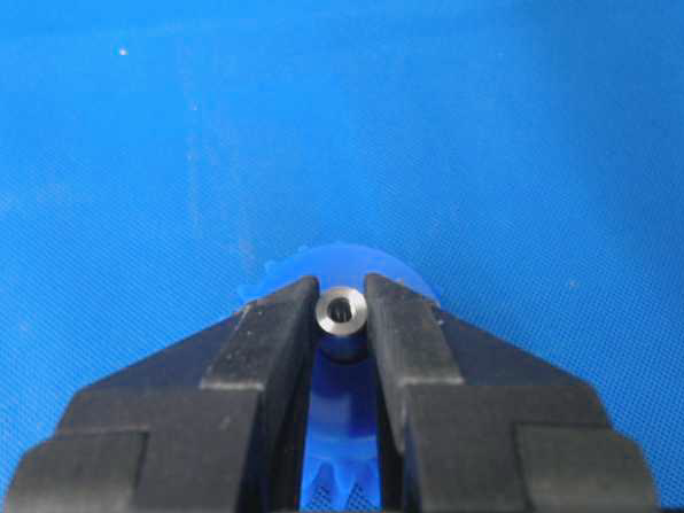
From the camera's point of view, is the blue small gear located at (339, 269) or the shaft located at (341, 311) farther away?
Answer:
the blue small gear
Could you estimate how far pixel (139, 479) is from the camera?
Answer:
approximately 71 millimetres
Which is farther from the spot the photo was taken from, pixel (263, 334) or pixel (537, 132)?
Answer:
pixel (537, 132)
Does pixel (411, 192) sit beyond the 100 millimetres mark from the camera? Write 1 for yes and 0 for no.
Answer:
1
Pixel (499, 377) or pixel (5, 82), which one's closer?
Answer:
pixel (499, 377)
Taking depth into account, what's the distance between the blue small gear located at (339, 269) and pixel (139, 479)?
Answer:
approximately 115 millimetres
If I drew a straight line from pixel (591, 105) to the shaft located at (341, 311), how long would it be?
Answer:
approximately 149 millimetres
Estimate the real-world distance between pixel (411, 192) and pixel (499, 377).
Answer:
approximately 152 millimetres
